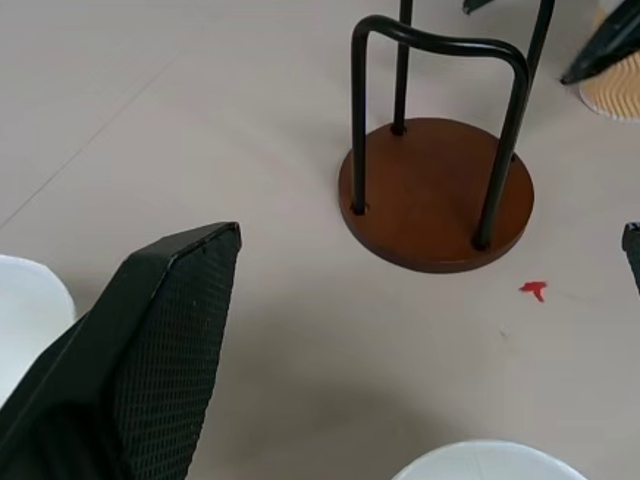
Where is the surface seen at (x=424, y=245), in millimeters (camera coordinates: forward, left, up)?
(282, -52, -3)

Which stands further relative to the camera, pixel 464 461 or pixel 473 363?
pixel 473 363

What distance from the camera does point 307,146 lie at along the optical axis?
0.34 m

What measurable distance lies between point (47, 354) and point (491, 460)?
0.13m

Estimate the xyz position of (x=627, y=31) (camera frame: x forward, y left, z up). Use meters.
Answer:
(0.217, -0.123, 0.084)

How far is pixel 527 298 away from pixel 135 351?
23.7 centimetres

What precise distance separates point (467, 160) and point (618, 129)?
10.5cm

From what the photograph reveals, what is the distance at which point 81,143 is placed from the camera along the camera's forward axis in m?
0.35

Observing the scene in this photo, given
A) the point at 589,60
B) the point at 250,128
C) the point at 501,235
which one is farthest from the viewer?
the point at 250,128

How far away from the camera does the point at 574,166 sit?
317mm

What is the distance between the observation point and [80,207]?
0.32 meters

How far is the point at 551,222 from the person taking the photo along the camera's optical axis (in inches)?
11.64

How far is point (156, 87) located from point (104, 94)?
33 mm

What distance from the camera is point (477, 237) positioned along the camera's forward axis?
0.27 meters

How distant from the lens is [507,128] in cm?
21.6

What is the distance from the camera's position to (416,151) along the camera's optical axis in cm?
31.8

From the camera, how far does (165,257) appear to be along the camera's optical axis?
7.9 centimetres

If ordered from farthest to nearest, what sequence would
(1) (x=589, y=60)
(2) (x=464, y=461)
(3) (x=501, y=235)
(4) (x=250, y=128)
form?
1. (4) (x=250, y=128)
2. (3) (x=501, y=235)
3. (1) (x=589, y=60)
4. (2) (x=464, y=461)

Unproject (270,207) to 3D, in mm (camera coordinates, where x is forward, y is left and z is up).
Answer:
(313, 26, 18)

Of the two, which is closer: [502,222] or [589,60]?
[589,60]

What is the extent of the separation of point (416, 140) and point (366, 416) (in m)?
0.15

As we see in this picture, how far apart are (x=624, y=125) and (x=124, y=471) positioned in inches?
13.91

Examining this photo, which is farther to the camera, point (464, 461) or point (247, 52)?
point (247, 52)
